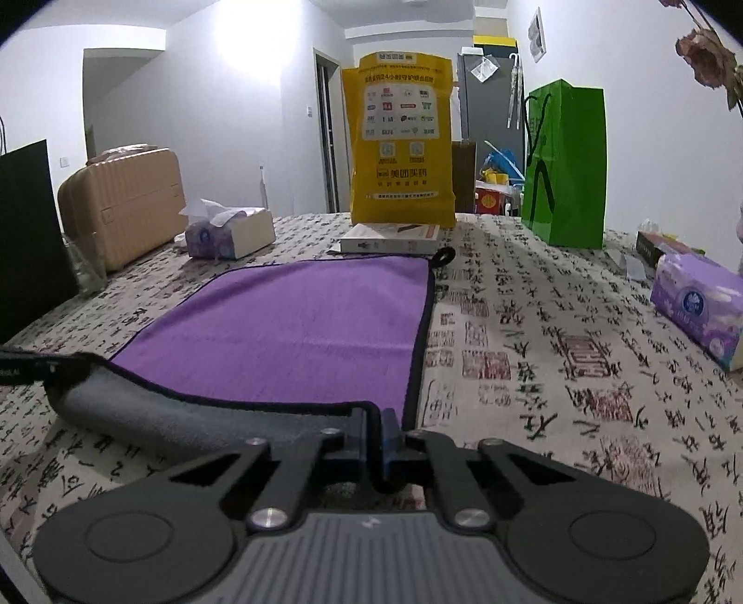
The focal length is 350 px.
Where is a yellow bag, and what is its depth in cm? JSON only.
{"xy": [400, 140], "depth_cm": 46.8}
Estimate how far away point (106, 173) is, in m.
0.464
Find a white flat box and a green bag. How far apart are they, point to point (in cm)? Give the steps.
White flat box: pixel (390, 238), depth ≈ 44.7 cm
Green bag: pixel (564, 163), depth ≈ 40.7 cm
Difference across the image ≈ 28.9 cm
Depth difference = 44.7 − 40.7 = 4.0 cm
Total distance = √(difference across the image² + depth difference²) = √(28.9² + 4.0²) = 29.2 cm
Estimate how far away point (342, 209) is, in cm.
404.5
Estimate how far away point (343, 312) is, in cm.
30.5
